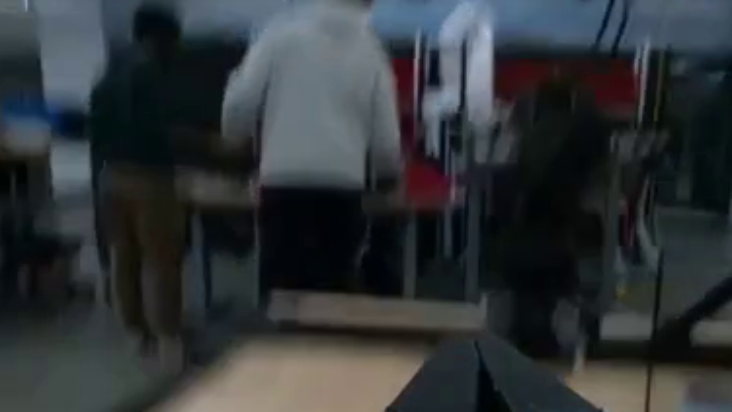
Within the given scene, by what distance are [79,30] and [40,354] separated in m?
2.70

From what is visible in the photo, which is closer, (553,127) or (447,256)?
(553,127)

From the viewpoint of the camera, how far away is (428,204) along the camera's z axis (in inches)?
127.62

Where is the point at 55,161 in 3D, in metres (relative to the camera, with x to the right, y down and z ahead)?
(-1.977, -0.276, 4.294)

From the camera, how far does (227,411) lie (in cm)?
62.7

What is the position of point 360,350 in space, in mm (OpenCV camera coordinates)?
(-6, 184, 795)

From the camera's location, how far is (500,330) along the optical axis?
784 millimetres

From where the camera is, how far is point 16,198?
3956mm

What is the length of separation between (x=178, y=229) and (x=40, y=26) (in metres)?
2.58

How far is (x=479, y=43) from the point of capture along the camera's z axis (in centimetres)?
271.2

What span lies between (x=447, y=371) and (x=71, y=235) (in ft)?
15.66

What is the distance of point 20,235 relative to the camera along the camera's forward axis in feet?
13.23

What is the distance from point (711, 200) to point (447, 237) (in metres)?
2.52

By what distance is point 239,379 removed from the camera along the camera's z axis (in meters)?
0.71

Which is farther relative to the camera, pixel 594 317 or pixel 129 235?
pixel 129 235

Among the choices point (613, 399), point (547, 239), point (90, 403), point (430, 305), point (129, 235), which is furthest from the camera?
point (129, 235)

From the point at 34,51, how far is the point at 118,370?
2.91m

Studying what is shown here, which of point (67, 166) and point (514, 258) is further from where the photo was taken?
point (67, 166)

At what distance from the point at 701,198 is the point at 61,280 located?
488.2cm

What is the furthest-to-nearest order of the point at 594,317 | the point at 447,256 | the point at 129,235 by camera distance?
1. the point at 447,256
2. the point at 129,235
3. the point at 594,317

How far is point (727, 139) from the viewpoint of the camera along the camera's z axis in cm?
498.0

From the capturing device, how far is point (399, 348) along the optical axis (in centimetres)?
79.2

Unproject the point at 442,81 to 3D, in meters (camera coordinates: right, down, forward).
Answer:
(0.351, -0.559, 2.889)
